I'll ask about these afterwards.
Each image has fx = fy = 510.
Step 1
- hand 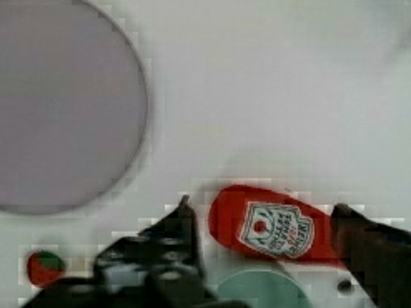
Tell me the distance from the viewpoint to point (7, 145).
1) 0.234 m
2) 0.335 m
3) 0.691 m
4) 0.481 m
4
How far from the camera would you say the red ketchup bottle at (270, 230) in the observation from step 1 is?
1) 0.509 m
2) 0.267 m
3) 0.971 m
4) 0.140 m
1
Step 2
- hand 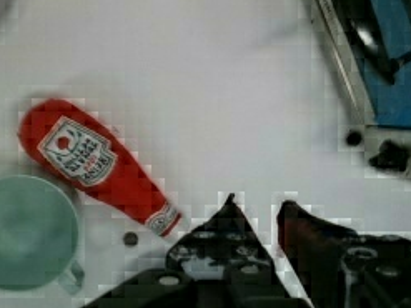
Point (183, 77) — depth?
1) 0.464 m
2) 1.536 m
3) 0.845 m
1
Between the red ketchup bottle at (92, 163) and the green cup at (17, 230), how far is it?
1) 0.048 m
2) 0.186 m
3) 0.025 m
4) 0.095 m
4
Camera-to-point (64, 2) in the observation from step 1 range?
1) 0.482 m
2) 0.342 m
1
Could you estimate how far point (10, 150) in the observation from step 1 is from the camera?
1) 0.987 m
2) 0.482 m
2
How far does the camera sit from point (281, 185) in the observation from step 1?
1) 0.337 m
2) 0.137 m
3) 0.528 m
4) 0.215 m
3
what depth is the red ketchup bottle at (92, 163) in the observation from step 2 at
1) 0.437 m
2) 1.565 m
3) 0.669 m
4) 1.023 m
1
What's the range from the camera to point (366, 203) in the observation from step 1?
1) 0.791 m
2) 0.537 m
2
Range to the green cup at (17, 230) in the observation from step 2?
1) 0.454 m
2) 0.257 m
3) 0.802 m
1
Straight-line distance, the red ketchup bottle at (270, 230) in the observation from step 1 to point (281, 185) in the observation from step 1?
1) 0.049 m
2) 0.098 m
1
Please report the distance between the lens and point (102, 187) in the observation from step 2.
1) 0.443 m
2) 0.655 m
1
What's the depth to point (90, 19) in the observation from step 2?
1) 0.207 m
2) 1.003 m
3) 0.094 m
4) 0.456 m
4
